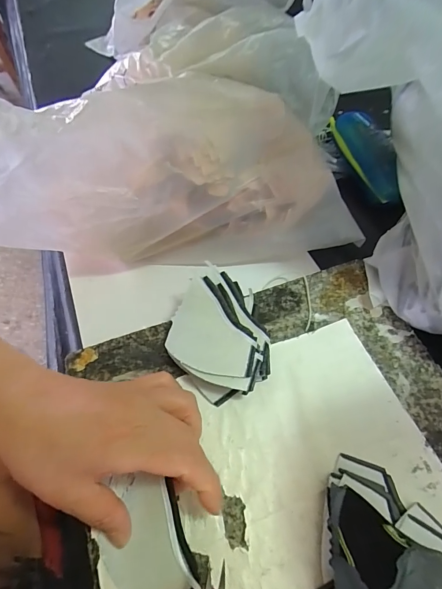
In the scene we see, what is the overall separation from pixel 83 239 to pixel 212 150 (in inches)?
5.57

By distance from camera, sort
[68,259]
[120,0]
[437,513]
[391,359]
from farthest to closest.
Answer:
[120,0] > [68,259] > [391,359] > [437,513]

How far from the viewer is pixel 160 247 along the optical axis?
0.374 meters

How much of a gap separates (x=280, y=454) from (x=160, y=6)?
0.567 metres

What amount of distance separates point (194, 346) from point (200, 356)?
1.0 centimetres

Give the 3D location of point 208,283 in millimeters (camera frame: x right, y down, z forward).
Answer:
(-11, -10, 311)

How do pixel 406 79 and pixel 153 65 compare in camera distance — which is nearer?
pixel 406 79

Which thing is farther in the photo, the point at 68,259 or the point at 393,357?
the point at 68,259

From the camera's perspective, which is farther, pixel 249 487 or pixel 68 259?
pixel 68 259

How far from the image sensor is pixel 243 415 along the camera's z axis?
275 mm

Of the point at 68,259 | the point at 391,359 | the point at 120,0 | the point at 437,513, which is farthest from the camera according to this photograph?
the point at 120,0

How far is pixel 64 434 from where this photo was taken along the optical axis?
0.643ft

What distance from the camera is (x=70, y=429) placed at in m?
0.197

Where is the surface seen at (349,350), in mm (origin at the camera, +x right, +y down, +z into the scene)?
(111, 49, 301)

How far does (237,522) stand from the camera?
24.1 cm

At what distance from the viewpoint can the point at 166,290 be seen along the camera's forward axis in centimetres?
37.2

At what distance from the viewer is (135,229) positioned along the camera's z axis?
1.067ft

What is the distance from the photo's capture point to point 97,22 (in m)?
0.689

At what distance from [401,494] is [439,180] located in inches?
9.52

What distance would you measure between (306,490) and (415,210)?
0.255m

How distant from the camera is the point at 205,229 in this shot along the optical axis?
0.362 meters

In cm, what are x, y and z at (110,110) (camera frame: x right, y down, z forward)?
(-7.8, -13.0, 24.6)

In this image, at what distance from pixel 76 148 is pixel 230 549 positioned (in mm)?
293
